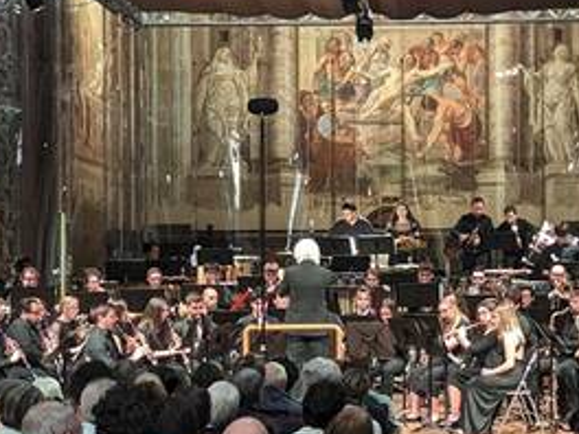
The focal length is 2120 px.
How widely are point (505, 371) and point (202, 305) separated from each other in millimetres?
3352

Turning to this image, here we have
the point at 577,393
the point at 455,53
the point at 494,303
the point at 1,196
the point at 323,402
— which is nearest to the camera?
the point at 323,402

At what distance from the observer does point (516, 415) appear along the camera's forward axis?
2110 cm

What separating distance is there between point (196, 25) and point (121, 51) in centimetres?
201

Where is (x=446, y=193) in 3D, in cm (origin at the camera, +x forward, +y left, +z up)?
(3574, -265, 39)

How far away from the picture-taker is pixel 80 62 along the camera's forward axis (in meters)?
30.7

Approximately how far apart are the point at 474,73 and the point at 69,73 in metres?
8.51

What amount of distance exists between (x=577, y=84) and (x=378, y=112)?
3.49 meters

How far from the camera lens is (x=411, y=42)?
36080 millimetres

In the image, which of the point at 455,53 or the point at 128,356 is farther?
the point at 455,53

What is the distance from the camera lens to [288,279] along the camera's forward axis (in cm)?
1978

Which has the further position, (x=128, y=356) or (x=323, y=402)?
(x=128, y=356)

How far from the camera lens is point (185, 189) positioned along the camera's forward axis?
117 ft

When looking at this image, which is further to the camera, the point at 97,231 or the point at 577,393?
the point at 97,231

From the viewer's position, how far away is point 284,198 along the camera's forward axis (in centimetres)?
3605

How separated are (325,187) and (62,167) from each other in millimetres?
7248

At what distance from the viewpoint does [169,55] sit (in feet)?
117

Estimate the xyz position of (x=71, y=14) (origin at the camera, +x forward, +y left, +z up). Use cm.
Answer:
(3021, 307, 286)

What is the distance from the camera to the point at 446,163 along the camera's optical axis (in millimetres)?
35780

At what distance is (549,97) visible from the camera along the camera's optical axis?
35051 mm

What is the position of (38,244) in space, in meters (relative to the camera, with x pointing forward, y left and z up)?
(29.04, 3.40, -0.37)

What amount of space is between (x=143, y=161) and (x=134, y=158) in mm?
476

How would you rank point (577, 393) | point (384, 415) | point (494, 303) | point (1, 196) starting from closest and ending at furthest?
1. point (384, 415)
2. point (577, 393)
3. point (494, 303)
4. point (1, 196)
